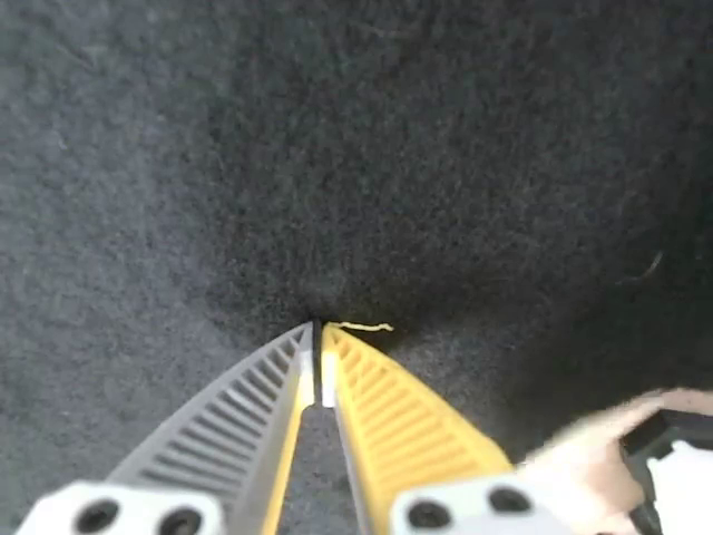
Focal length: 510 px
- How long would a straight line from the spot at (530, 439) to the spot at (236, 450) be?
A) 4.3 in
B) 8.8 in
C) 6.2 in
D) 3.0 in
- A) 4.3 in
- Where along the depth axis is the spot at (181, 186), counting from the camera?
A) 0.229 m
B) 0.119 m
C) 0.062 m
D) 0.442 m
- B) 0.119 m
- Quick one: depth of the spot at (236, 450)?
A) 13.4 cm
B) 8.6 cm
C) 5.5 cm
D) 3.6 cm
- B) 8.6 cm
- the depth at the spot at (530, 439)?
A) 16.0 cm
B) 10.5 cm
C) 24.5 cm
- A) 16.0 cm
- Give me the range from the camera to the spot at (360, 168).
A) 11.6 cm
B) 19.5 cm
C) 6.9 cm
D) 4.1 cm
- A) 11.6 cm
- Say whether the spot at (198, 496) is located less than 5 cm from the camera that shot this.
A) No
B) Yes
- A) No
